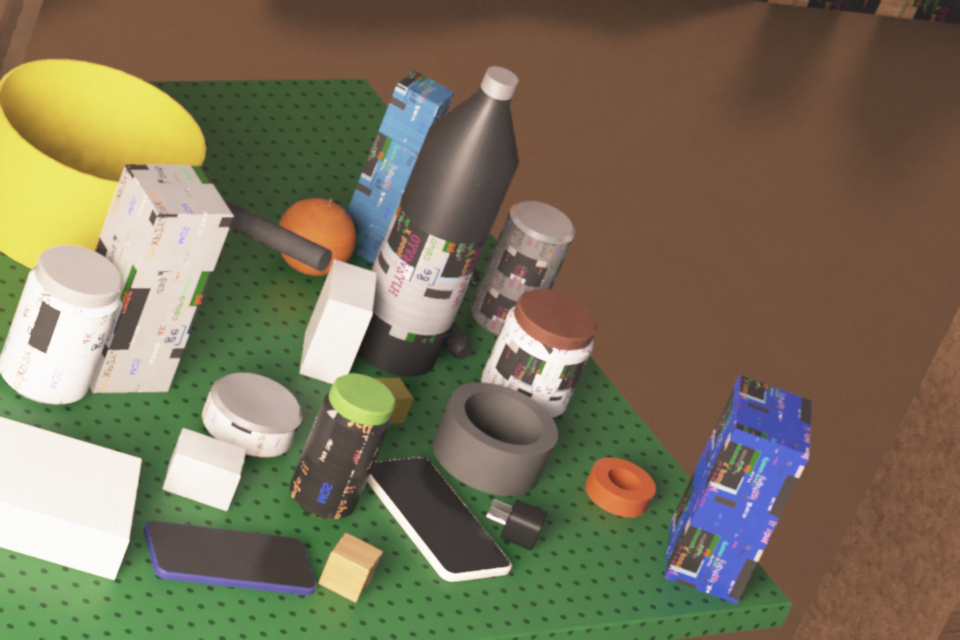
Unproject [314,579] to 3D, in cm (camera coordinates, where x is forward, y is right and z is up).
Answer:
(337.3, -14.1, -22.1)

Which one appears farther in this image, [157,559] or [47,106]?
[47,106]

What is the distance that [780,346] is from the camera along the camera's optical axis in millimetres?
5721

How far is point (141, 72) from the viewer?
572.8cm

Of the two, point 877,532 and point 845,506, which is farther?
point 845,506

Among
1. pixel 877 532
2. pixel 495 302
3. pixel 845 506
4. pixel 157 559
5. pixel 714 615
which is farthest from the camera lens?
pixel 845 506

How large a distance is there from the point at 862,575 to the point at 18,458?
5.996 feet

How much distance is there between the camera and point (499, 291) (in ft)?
12.384

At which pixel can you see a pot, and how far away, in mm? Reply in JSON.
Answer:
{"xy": [98, 143], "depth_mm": 3767}

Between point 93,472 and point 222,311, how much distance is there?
0.381m

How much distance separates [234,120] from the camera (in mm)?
3958

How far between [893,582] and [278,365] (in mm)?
1438

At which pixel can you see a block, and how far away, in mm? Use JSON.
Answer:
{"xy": [204, 469], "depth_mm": 3400}

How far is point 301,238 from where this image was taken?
355.1cm

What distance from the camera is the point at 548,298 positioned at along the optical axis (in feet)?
12.118

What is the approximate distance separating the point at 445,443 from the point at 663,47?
111.78 inches

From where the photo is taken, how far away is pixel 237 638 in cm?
328.4

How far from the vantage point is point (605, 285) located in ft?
18.672

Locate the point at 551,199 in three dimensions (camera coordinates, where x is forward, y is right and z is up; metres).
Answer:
(5.837, 0.105, 0.177)
